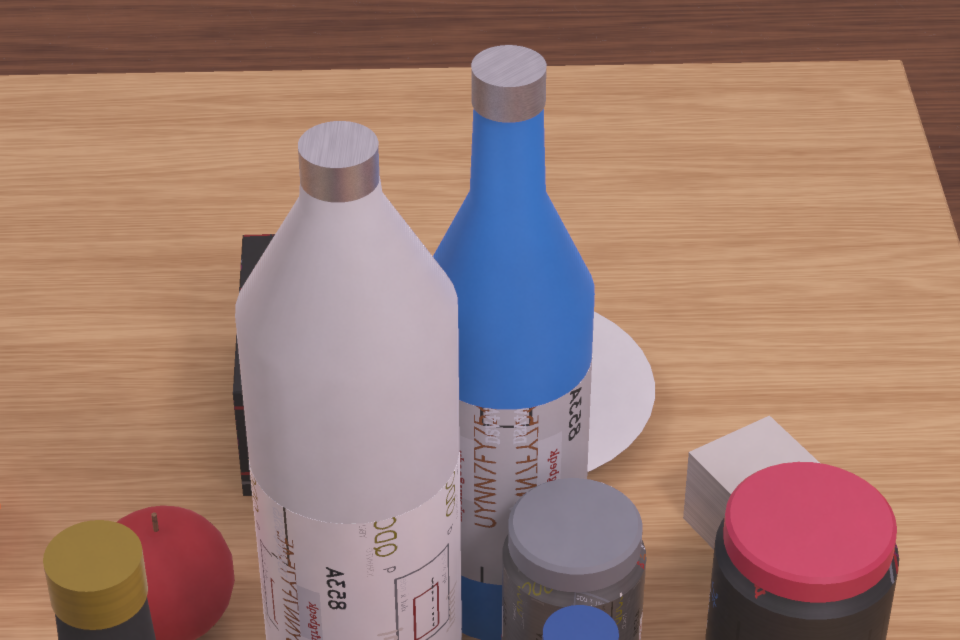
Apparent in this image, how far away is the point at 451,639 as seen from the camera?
0.958 metres

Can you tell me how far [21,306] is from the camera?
122.1 centimetres

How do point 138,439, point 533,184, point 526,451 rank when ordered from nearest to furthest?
point 533,184
point 526,451
point 138,439

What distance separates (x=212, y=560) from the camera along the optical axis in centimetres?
100.2

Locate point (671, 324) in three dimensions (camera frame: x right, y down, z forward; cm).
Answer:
(10.6, 0.2, 120.8)

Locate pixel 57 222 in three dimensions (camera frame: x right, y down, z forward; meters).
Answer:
(-0.249, -0.057, 1.280)

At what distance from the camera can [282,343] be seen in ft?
2.717

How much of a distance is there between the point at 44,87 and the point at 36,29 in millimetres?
1322

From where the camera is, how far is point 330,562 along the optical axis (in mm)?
890

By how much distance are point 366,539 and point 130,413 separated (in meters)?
0.308

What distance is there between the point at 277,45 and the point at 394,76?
4.160 ft

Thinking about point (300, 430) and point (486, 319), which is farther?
point (486, 319)

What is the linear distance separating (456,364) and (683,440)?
0.973 ft

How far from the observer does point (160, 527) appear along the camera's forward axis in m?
1.003

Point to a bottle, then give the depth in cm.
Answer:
(513, 325), 90.8 cm

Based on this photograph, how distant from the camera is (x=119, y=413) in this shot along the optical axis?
3.783ft

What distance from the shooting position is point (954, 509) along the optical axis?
109.8cm

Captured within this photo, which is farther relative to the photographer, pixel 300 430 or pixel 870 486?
pixel 870 486
